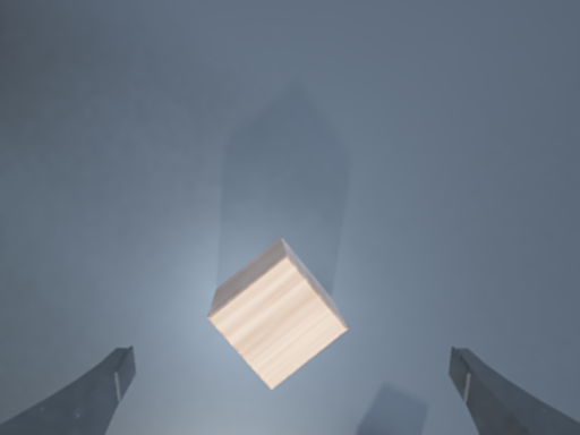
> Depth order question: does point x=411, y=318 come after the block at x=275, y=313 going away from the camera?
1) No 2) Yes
2)
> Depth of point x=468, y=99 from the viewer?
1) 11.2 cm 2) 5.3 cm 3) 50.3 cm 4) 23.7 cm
4)
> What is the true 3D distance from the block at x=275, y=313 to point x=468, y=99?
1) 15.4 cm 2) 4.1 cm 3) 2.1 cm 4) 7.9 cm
1)
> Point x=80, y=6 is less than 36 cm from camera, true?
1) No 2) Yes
2)
